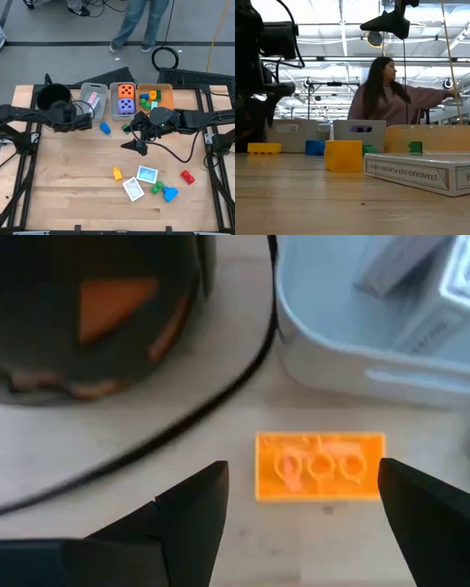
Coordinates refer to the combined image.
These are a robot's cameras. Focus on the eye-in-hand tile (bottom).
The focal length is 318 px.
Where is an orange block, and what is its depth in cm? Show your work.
Location: (319, 467)
Edge pixels: (319, 432), (319, 500)
Span in pixels = 500 - 432 = 68 px
Real span ~ 3.3 cm
Distance from the camera = focal length * real span / span in pixels = 318 * 3.3 / 68 = 15.4 cm
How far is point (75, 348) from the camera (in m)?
0.101
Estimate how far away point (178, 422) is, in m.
0.176
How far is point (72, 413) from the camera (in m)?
0.175
